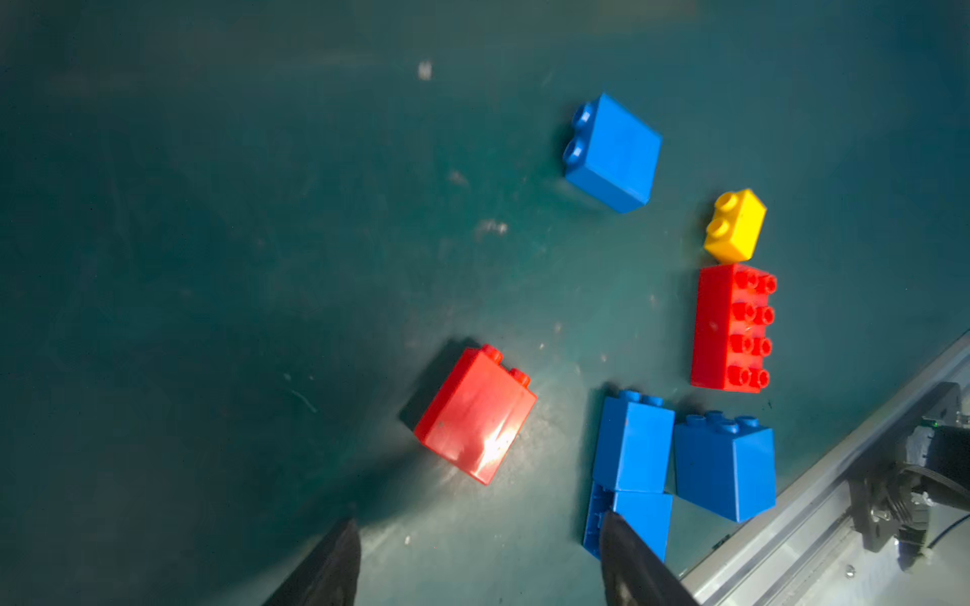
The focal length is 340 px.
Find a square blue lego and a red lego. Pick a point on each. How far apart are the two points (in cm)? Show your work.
Square blue lego: at (611, 154), depth ≈ 14.6 cm
Red lego: at (480, 409), depth ≈ 12.7 cm
Gap in the image plane ≈ 11.3 cm
Depth gap = 14.6 − 12.7 = 1.9 cm
Total distance = √(gap in the image plane² + depth gap²) = √(11.3² + 1.9²) = 11.5 cm
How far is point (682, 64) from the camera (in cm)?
18.2
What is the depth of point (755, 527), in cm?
22.2
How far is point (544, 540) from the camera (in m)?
0.16
